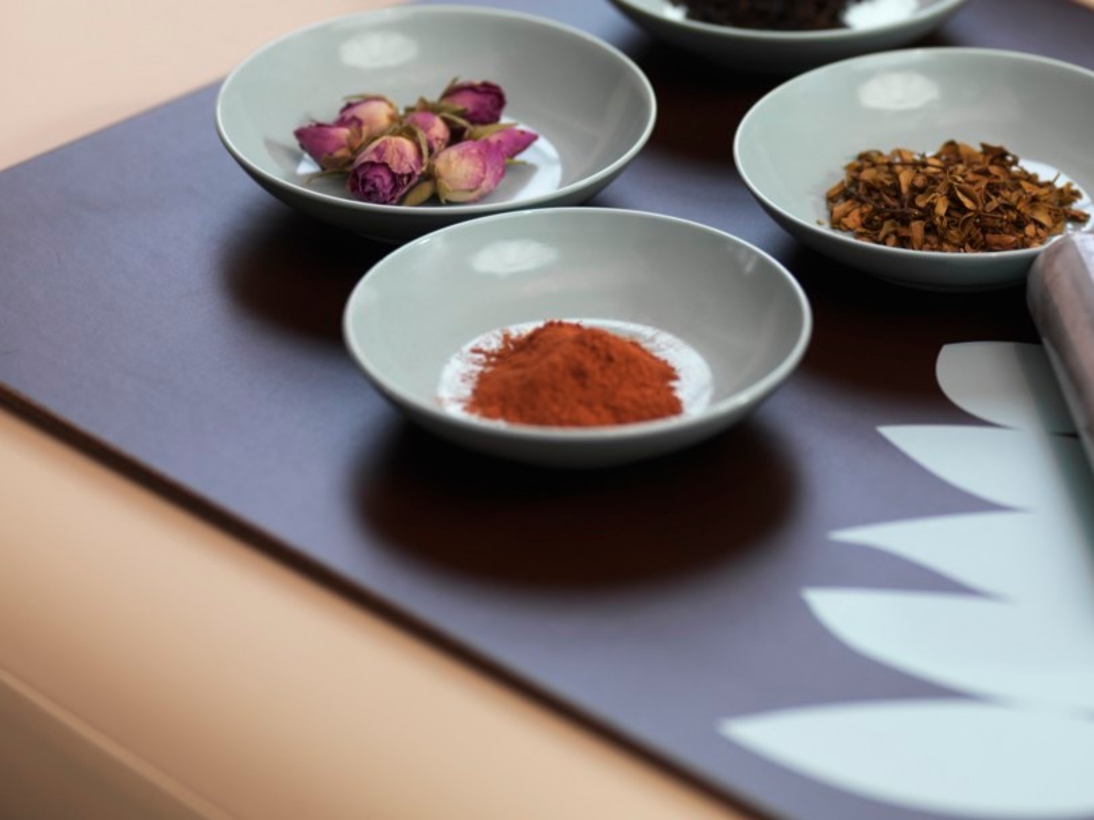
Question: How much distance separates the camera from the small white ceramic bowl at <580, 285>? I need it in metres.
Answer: About 0.585 meters

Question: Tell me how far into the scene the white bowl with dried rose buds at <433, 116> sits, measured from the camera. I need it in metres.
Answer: About 0.629 meters

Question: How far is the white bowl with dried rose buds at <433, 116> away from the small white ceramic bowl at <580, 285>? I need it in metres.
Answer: About 0.068 meters

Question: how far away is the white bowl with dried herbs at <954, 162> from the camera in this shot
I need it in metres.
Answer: About 0.621 meters

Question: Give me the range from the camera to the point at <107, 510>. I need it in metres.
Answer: About 0.543 meters

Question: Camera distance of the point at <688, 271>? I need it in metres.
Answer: About 0.583 meters

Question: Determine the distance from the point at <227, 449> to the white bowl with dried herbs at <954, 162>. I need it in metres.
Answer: About 0.171 meters

